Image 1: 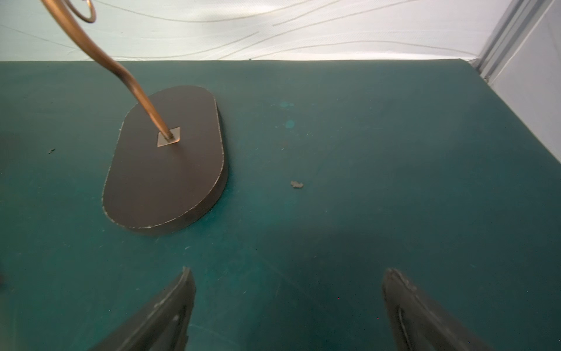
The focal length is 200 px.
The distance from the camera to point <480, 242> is 17.5 centimeters.
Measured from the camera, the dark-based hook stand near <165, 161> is 22.1 centimeters away.
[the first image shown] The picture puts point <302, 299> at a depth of 15.6 centimeters.
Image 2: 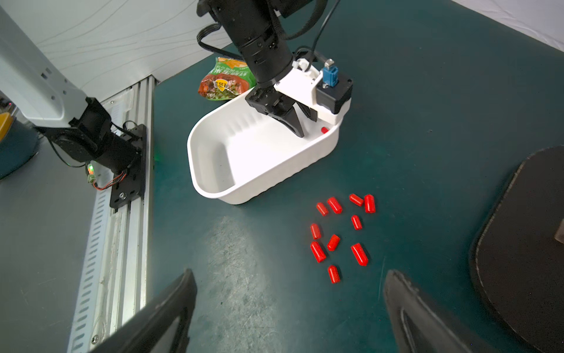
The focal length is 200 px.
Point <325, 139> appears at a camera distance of 28.4 centimeters.
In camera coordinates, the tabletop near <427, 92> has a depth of 35.0 centimeters.
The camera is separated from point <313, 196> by 31.4 centimeters.
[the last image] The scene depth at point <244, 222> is 32.4 centimeters.
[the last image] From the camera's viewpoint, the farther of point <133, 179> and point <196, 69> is point <196, 69>.
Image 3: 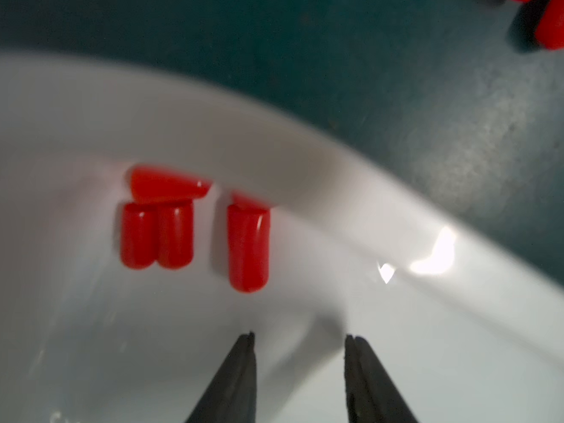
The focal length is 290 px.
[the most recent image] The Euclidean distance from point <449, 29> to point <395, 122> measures 2.6 centimeters.
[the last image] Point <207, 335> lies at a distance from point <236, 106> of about 7.0 centimeters.
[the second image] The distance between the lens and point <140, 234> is 36.5 centimeters.
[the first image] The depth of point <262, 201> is 20.9 centimeters.
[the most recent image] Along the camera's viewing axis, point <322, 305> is 9.6 centimeters out.
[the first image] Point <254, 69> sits 37.9 centimeters from the camera.
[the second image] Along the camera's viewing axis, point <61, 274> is 36.7 centimeters out.
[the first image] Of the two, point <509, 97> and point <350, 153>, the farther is point <509, 97>.
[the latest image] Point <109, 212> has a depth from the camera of 8.8 centimeters.
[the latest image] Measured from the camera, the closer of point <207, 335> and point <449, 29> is point <449, 29>.
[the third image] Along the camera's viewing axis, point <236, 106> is 7.8 centimeters out.
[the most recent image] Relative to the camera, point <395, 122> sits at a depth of 7.9 centimeters.
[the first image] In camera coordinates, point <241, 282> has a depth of 16.5 centimeters.
